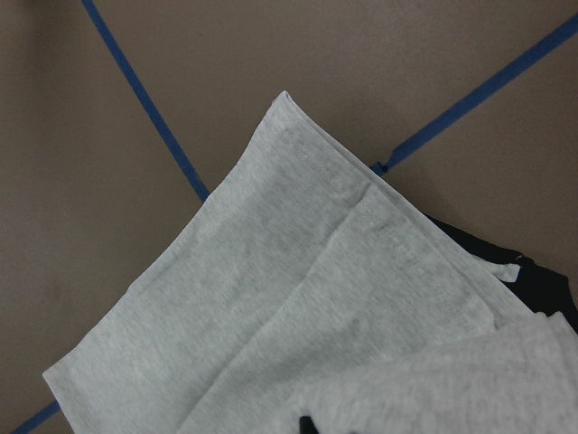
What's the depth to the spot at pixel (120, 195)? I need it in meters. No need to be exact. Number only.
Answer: 0.37
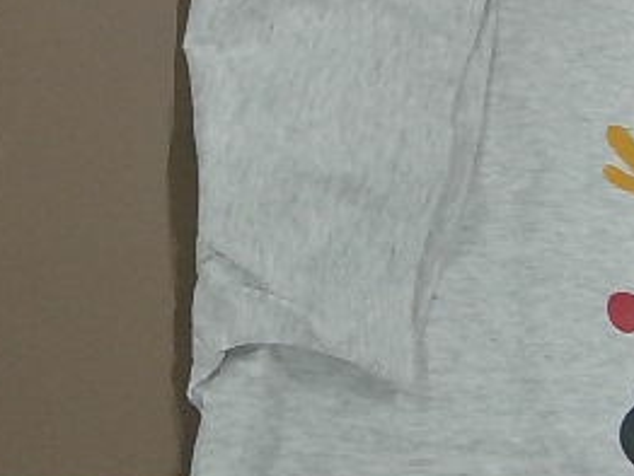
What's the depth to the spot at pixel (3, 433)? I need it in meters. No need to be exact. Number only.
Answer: 0.35
